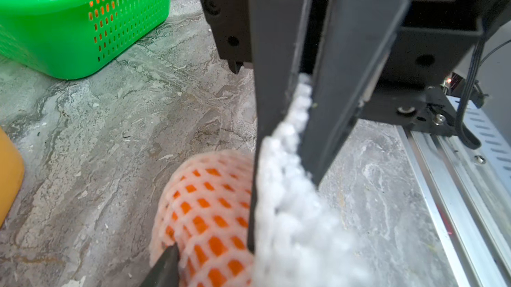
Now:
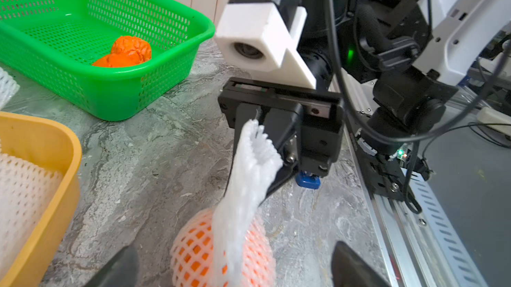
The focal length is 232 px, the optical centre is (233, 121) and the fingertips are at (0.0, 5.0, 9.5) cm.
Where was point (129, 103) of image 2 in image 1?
[85, 52]
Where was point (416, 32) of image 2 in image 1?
out of view
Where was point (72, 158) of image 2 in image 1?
out of view
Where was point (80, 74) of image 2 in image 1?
out of view
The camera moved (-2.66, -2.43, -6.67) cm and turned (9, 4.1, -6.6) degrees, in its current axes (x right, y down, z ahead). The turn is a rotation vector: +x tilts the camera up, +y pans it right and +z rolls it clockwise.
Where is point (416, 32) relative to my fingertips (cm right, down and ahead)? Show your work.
In image 1: out of view, so can't triangulate
Depth by eye ≈ 22.5 cm
Right of the camera ≈ 17.8 cm
Down from the camera ≈ -8.2 cm
Offset = (right, down, depth) - fingertips = (17.8, -8.2, 22.5) - (0.0, 5.0, 9.5) = (17.8, -13.2, 13.0) cm
Between the fingers? no
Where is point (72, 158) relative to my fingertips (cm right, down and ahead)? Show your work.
In image 1: out of view, so can't triangulate
Depth by eye ≈ 20.1 cm
Right of the camera ≈ -14.0 cm
Down from the camera ≈ 3.0 cm
Offset = (right, down, depth) - fingertips = (-14.0, 3.0, 20.1) - (0.0, 5.0, 9.5) = (-14.0, -2.0, 10.6) cm
Between the fingers? no
